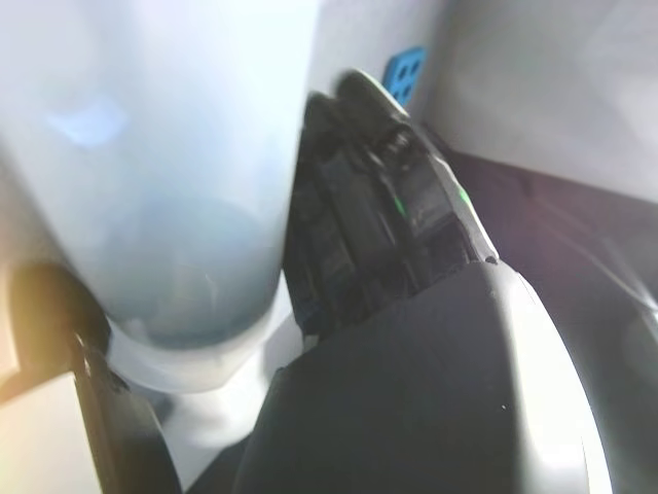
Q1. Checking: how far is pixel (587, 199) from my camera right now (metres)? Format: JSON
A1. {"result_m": 0.381}

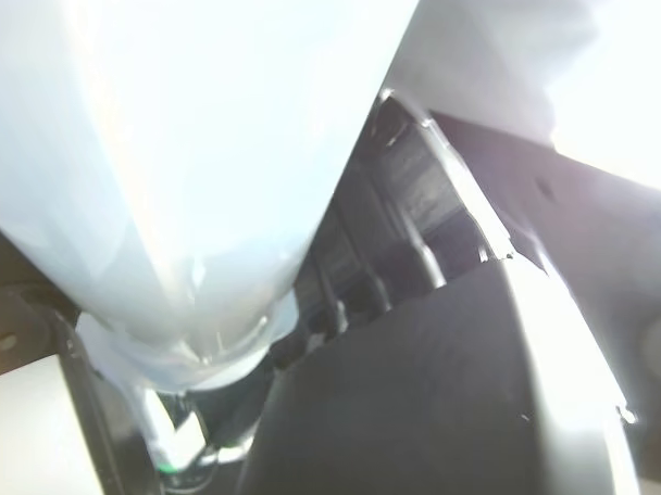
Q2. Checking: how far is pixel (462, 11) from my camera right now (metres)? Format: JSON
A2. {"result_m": 0.360}

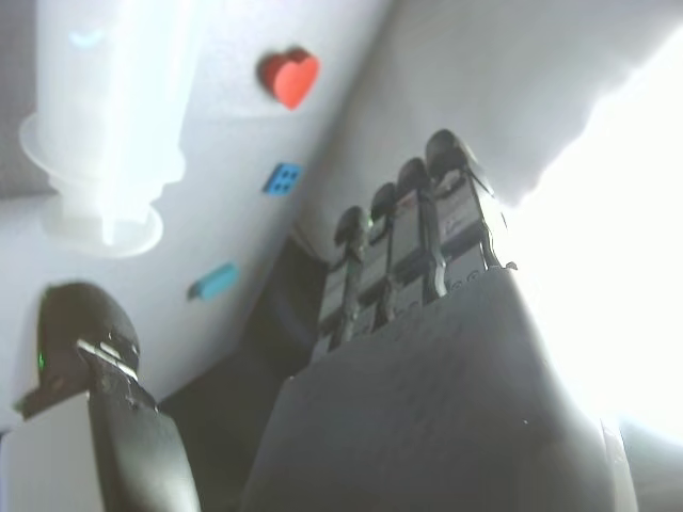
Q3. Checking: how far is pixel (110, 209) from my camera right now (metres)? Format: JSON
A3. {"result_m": 0.214}

